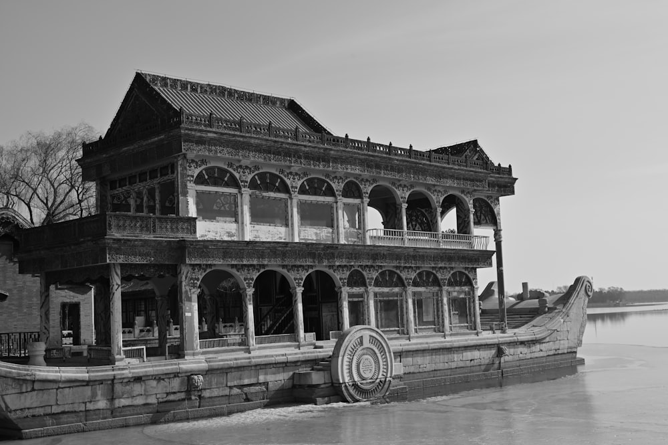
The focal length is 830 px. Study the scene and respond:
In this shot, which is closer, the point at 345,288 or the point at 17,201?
the point at 345,288

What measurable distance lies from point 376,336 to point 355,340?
1.14m

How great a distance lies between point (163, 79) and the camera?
30359mm

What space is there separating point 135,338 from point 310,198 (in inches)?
333

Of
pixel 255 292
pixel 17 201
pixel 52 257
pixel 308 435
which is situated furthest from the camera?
pixel 17 201

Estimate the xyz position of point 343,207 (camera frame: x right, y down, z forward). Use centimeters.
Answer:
(37, -56, 3134)

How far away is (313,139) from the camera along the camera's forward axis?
30.2 metres

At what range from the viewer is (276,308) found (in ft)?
107

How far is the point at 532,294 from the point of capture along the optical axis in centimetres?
5009

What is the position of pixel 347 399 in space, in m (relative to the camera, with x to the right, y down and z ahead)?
(0.41, 5.59, 26.17)

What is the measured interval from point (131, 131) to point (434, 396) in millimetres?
14096

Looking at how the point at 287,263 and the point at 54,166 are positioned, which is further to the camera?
the point at 54,166

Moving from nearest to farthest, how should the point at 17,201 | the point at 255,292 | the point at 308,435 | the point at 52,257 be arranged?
the point at 308,435, the point at 52,257, the point at 255,292, the point at 17,201

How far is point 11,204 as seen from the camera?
46.6m

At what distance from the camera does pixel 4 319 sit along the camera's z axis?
3303cm

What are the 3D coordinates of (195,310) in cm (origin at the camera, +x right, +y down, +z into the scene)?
(-440, 280, 2619)

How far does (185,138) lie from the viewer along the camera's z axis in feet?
86.7

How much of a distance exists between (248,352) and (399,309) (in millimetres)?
7859

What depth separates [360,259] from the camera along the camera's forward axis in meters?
31.3

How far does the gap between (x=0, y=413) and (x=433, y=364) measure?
16365mm

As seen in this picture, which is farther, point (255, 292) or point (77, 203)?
point (77, 203)

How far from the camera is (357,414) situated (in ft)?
80.3

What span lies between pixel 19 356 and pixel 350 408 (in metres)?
11.9
